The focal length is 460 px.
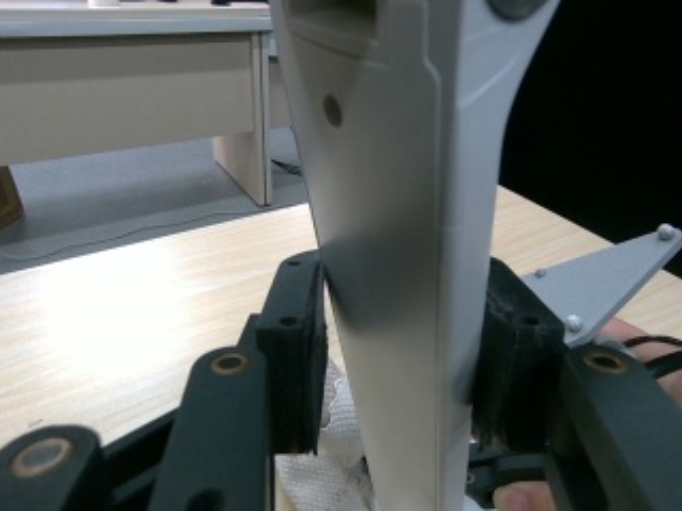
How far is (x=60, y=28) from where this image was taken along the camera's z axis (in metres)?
1.284

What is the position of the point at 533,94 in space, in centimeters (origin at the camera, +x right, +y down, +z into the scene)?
(56.5, -47.1, 133.5)

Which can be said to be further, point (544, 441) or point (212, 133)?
point (212, 133)

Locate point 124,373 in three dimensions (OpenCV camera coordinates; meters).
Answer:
(-0.168, 0.092, 0.362)

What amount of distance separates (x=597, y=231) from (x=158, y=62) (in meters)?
1.440

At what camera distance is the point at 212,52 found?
1.544 m

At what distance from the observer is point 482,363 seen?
8.0 centimetres

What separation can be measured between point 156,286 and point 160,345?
3.35 inches

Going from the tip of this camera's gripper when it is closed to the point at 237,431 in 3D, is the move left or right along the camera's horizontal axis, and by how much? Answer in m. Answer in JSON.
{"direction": "left", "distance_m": 0.025}

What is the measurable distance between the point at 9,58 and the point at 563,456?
1.640m

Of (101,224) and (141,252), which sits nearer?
(141,252)

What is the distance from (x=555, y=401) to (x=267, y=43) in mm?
1746

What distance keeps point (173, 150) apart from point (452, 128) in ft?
8.571

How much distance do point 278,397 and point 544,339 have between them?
44 millimetres

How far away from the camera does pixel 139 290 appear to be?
447 millimetres

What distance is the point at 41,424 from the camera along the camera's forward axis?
12.68 inches

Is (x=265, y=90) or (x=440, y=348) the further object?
(x=265, y=90)

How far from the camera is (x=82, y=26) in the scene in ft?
4.283

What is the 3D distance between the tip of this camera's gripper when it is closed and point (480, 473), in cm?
15.0

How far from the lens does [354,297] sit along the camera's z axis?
3.59 inches

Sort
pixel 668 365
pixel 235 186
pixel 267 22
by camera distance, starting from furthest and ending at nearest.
pixel 235 186 > pixel 267 22 > pixel 668 365

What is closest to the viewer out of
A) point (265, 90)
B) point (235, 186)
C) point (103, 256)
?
point (103, 256)

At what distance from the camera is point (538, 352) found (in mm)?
73

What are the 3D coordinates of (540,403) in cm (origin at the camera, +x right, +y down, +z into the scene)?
(3.3, 2.5, 7.6)

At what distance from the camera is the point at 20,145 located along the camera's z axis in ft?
4.634

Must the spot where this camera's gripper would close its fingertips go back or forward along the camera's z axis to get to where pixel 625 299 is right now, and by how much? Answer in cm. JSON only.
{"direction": "forward", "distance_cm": 5.3}

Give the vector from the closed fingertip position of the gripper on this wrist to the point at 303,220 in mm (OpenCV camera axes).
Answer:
(-58, -51, 465)
